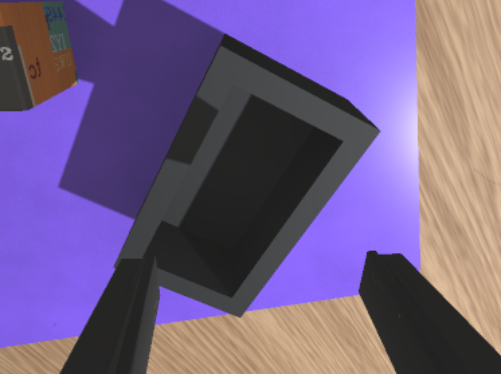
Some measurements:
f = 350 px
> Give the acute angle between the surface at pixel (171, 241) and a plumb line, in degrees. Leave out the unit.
0
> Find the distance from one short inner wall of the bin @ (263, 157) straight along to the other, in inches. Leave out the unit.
3.0
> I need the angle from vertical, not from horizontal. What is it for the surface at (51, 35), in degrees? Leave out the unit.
0
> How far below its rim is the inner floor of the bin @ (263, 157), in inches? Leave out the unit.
1.1
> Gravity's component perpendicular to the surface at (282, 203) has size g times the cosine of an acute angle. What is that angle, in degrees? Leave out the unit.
90
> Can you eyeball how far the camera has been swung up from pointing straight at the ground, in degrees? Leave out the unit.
29
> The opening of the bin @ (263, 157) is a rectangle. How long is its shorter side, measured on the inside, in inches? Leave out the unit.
1.5
